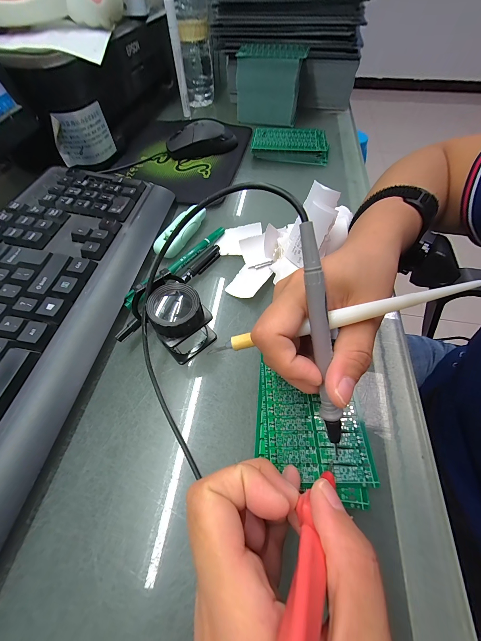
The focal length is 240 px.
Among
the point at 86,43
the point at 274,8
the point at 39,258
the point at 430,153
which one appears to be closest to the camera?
the point at 39,258

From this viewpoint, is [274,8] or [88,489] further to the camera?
[274,8]

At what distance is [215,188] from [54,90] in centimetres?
21.5

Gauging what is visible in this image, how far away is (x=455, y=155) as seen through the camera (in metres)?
0.26

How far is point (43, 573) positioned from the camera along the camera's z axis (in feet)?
0.46

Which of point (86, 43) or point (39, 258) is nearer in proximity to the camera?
point (39, 258)

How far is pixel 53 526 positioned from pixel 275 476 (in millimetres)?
145

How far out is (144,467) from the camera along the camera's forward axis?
16.6 cm

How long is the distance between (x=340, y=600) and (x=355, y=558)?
13 mm

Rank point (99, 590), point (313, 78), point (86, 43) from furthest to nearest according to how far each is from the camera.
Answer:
point (313, 78)
point (86, 43)
point (99, 590)

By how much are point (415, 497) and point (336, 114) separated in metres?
0.64

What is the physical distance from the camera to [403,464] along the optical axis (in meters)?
0.17

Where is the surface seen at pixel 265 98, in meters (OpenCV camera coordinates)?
(0.045, -0.393, 0.429)

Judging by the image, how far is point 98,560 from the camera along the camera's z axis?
0.14 metres

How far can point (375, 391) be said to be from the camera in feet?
0.64

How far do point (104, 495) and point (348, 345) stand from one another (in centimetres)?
18.0

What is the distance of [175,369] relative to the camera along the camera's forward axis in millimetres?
202

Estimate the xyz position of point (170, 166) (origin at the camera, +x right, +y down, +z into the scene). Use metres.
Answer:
(-0.110, -0.244, 0.383)

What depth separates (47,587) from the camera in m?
0.14

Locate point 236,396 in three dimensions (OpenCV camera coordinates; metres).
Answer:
(-0.003, 0.059, 0.190)

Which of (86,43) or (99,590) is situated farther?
(86,43)

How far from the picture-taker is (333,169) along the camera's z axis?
373mm
